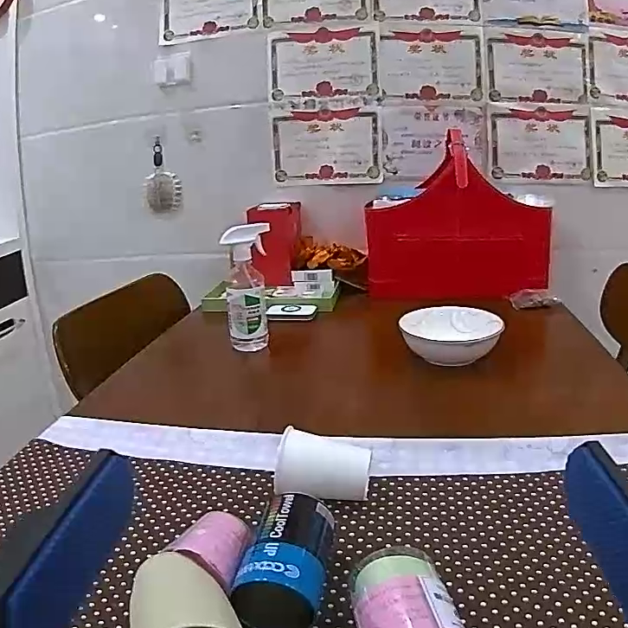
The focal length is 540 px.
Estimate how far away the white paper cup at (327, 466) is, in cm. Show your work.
Actual size: about 8.9 cm
Opposite edges: (277, 460), (369, 471)
Size in the image = sqrt((369 - 277)^2 + (471 - 460)^2) = 93 px
Depth = focal length * actual size / size in the image = 540 * 8.9 / 93 = 51.7 cm
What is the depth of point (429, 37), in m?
1.202
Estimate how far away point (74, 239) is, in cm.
145.4
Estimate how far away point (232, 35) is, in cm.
124.6
